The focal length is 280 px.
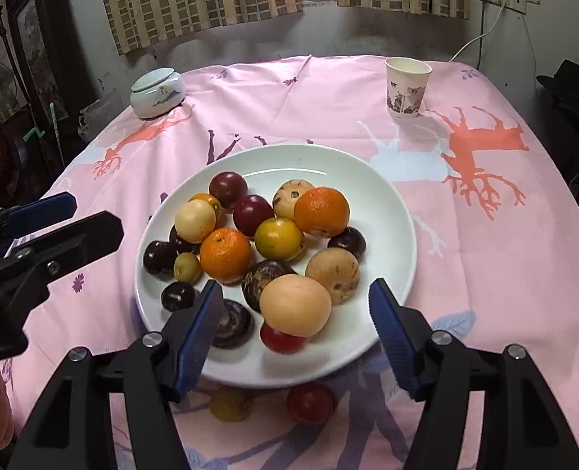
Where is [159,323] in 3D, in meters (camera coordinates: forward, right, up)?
(0.203, -0.107, -0.075)

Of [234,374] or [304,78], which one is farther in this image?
[304,78]

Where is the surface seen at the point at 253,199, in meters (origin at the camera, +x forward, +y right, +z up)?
(0.251, -0.033, 0.032)

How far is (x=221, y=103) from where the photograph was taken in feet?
1.603

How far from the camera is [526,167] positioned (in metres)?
0.252

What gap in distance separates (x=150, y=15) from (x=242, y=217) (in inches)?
48.16

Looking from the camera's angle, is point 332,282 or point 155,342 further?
point 332,282

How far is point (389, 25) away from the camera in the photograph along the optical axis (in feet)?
2.524

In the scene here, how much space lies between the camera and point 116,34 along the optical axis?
86.6 cm

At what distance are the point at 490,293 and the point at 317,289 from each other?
154 mm

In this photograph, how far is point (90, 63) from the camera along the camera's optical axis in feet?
3.518

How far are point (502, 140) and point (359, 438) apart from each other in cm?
39.6

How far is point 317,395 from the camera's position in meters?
0.158

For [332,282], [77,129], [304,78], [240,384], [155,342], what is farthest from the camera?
[77,129]

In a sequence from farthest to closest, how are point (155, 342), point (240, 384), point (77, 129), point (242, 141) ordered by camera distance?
point (77, 129) > point (242, 141) > point (240, 384) > point (155, 342)

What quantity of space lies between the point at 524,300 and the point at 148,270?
337 mm

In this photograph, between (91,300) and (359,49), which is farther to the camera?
(359,49)

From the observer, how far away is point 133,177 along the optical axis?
15.06 inches

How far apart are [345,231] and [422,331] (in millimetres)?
148

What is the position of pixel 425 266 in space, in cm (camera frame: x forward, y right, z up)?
(22.1, 11.9, -3.0)

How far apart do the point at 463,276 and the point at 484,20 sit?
3.572 ft

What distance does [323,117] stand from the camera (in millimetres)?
400

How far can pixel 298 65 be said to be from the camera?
1.754 ft
